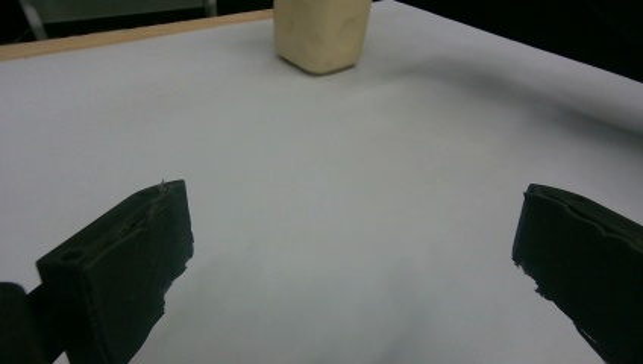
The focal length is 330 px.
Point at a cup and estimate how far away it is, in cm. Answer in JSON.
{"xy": [322, 35], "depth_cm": 32.3}
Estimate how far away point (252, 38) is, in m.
0.42
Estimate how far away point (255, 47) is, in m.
0.40
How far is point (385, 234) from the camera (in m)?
0.20
